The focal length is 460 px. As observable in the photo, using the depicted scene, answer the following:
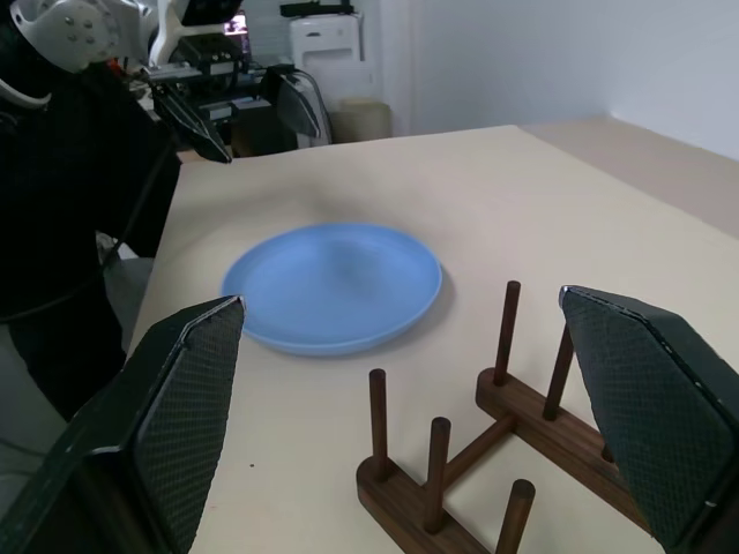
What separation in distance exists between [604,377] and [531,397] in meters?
0.211

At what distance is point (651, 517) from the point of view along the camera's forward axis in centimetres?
7.2

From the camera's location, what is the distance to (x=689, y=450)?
6.4 cm

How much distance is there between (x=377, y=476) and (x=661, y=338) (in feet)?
0.654

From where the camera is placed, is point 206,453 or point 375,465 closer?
point 206,453

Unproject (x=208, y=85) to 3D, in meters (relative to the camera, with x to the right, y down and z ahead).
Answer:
(-0.114, -0.141, 0.334)

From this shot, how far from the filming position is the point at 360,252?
463 millimetres

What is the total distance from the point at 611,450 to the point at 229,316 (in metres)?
0.077

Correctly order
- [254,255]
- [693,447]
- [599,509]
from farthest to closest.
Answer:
[254,255] > [599,509] > [693,447]

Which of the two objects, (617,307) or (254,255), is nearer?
(617,307)

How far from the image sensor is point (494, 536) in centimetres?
22.9

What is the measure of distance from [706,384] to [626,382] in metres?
0.017

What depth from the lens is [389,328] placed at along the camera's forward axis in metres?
0.356

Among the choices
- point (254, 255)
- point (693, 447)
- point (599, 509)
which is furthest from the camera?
point (254, 255)

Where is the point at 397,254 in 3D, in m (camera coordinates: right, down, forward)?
(0.034, -0.022, 0.448)

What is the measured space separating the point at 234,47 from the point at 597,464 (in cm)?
36.1

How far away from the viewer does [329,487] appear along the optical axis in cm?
25.8

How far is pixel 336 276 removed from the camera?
0.434 meters

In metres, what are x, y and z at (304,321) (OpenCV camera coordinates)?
(-0.048, 0.036, 0.375)

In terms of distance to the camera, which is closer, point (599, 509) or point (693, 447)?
point (693, 447)

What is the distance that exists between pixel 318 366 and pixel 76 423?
0.282 m

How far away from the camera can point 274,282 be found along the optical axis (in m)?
0.431

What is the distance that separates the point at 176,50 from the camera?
0.331m
